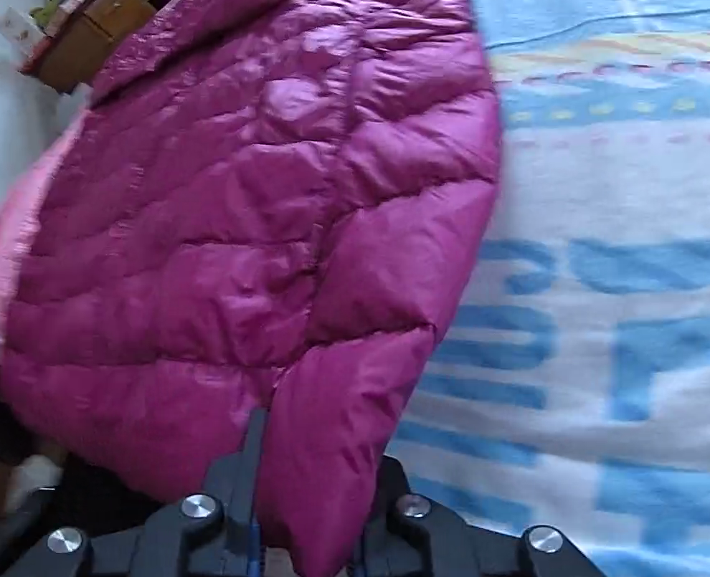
The scene depth at the spot at [229, 534] is 7.1 cm.
Depth-wise, of the spot at [29, 17] and the blue-and-white patterned sheet near [653, 315], the nearer is the blue-and-white patterned sheet near [653, 315].
Comparing the spot at [5, 57] with the spot at [488, 332], the object at greater depth is the spot at [5, 57].
Between the spot at [29, 17] and the blue-and-white patterned sheet near [653, 315], the distance is 218.2 cm.
Of the spot at [504, 239] and the spot at [654, 502], the camera is farther from the spot at [504, 239].
